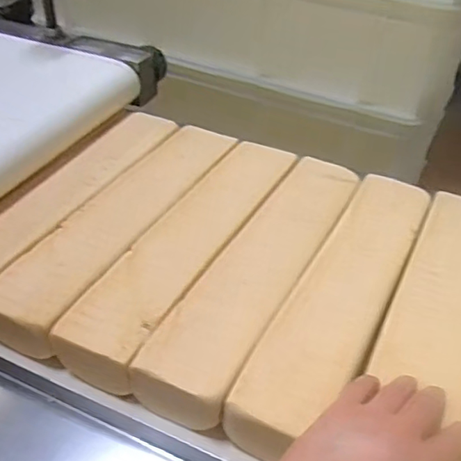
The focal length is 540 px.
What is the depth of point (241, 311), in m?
0.496
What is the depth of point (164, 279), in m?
0.520
